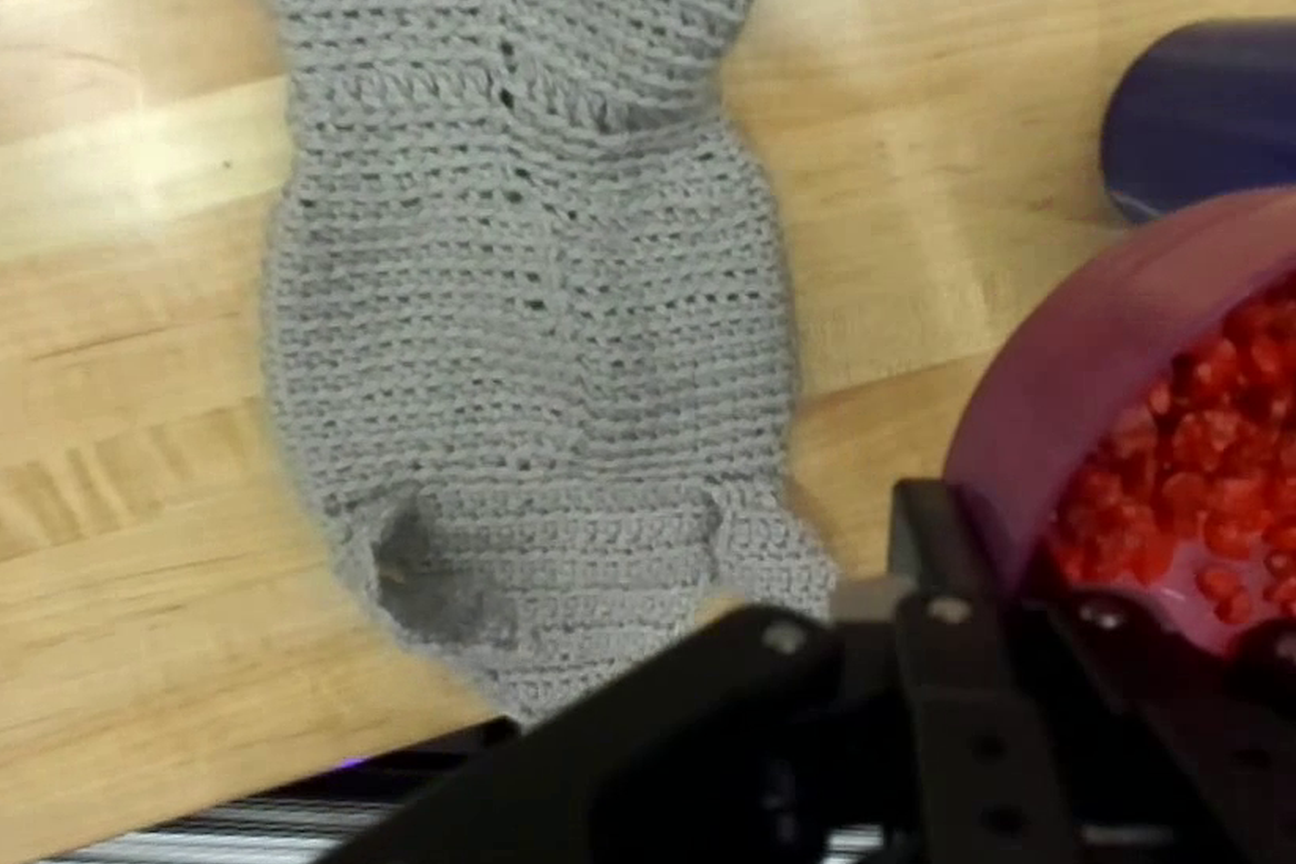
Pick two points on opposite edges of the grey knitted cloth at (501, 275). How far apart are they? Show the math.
Physical size ≈ 13.7 cm
Endpoints: (266, 286), (783, 263)
Size in the image = √((783 - 266)² + (286 - 263)²) = 518 px
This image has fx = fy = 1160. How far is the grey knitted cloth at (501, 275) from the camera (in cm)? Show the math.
Distance from the camera = focal length · physical size / size in the image = 1160 · 13.7 / 518 = 30.7 cm
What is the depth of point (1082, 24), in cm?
33.1
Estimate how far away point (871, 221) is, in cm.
34.0
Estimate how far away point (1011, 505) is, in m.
0.145
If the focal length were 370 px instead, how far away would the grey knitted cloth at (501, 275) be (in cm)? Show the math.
Distance from the camera = focal length · physical size / size in the image = 370 · 13.7 / 518 = 9.8 cm
